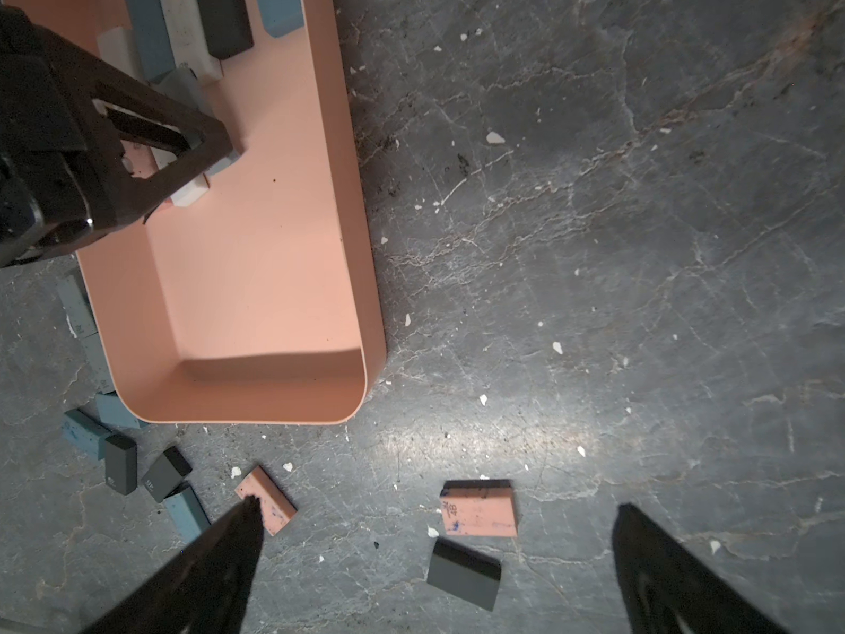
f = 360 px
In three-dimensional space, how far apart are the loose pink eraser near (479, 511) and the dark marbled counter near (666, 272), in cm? 16.1 cm
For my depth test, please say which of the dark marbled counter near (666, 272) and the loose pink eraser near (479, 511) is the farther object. the loose pink eraser
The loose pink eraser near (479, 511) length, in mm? 46 mm
